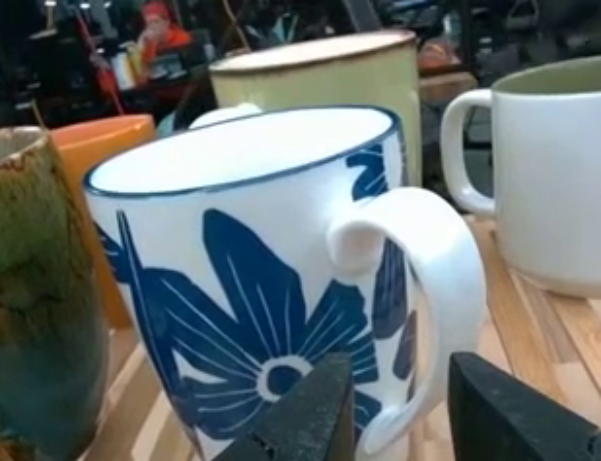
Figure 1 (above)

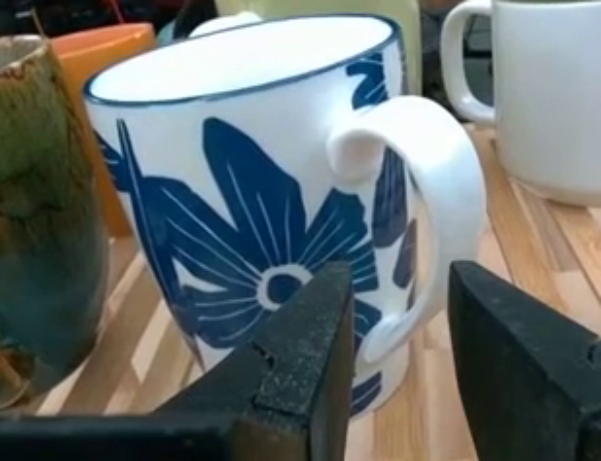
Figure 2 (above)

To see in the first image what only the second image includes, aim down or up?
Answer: Down.
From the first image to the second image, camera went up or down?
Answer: Down.
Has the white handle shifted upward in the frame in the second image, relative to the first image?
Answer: Yes.
